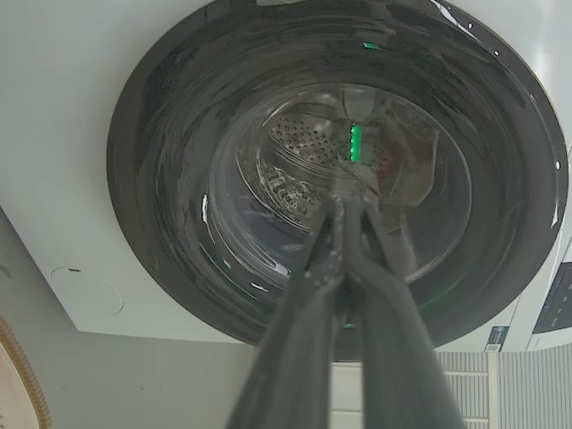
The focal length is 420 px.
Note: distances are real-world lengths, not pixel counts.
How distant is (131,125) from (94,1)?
4.70 inches

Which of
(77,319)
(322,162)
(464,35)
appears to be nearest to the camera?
(464,35)

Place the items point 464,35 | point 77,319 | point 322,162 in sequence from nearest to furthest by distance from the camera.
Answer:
point 464,35
point 322,162
point 77,319

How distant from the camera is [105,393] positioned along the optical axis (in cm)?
89.9

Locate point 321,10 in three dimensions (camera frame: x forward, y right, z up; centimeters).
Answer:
(33.4, 2.9, 17.1)

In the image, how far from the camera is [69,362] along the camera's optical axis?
0.803m

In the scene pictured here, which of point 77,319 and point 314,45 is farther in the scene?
point 77,319

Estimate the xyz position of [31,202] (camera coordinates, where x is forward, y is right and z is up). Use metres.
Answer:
(0.602, -0.334, 0.017)

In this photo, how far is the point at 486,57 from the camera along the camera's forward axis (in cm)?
33.2

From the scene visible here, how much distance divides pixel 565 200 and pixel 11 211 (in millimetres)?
705

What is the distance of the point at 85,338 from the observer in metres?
0.841

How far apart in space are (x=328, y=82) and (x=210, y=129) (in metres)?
0.134

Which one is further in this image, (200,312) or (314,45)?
(200,312)

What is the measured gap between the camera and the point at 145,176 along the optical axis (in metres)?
0.476

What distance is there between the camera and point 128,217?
0.512m

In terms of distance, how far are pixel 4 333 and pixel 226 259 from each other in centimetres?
23.5

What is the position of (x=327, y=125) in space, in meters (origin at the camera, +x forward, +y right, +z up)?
(0.468, 0.046, 0.102)

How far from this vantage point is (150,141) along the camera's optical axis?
1.472 feet

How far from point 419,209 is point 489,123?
0.156m

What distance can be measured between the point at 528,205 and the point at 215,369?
1.223m

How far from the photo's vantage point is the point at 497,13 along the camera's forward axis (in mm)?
326

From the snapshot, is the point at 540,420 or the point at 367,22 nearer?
the point at 367,22

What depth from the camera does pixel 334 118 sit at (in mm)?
458
